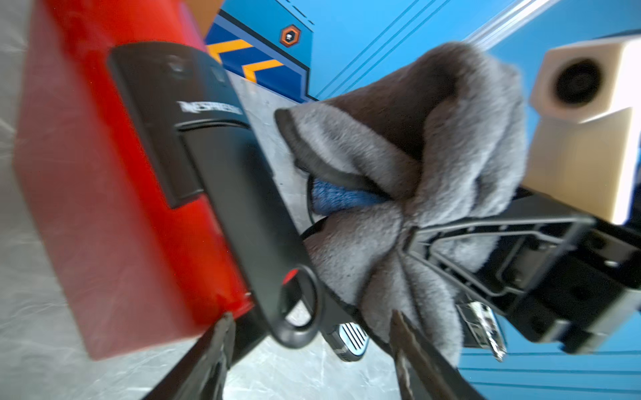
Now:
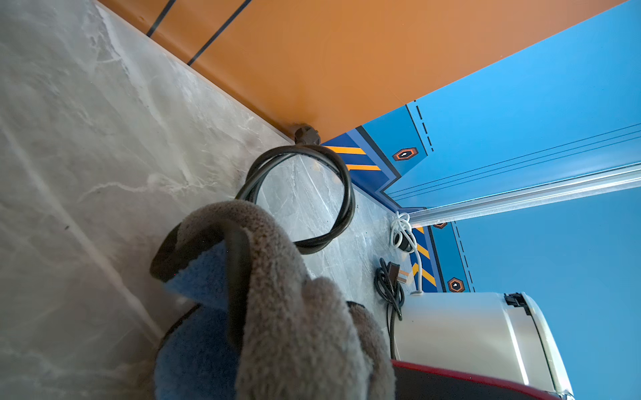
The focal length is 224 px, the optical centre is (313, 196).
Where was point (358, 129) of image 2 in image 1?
[222, 15]
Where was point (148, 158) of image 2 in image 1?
out of view
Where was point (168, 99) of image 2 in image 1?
out of view
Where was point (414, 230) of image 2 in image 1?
hidden
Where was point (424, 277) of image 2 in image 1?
hidden
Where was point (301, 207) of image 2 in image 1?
hidden
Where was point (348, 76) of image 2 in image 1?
out of view
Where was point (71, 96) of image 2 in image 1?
out of view
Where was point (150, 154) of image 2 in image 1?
out of view
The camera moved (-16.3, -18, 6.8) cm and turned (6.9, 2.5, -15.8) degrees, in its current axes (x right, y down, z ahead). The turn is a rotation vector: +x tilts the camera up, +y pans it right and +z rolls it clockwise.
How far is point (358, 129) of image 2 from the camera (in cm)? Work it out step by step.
Match in image 1: (222, 15)
Lens distortion: small, but non-square pixels can throw off triangulation
Depth ≈ 34.2 cm
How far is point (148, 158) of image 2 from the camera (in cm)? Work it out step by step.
Match in image 1: out of view, so can't triangulate
Depth ≈ 15.2 cm
